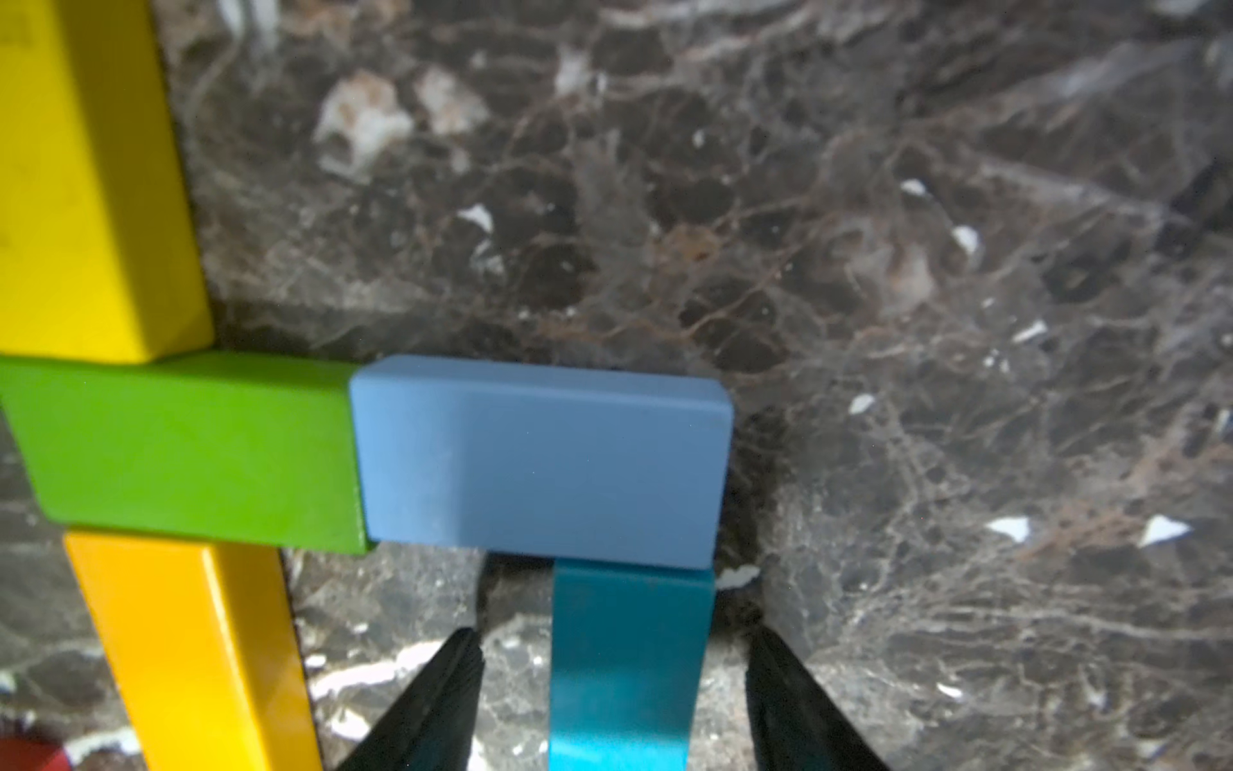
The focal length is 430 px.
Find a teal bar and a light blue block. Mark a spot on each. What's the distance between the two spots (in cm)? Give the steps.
Teal bar: pixel (628, 668), depth ≈ 8.4 cm
Light blue block: pixel (540, 459), depth ≈ 7.1 cm
Gap across the image ≈ 4.3 cm
Depth gap = 8.4 − 7.1 = 1.3 cm
Straight-line distance = √(gap across the image² + depth gap²) = √(4.3² + 1.3²) = 4.5 cm
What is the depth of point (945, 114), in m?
0.07
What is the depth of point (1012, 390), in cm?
7.8
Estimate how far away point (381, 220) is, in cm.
7.5
